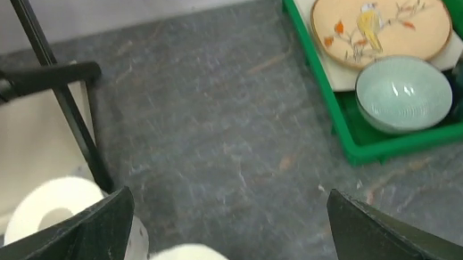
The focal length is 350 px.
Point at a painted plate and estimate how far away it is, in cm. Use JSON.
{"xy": [369, 19], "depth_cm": 53.5}
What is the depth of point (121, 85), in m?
0.57
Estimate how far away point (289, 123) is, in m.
0.49
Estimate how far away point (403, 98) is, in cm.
44.8
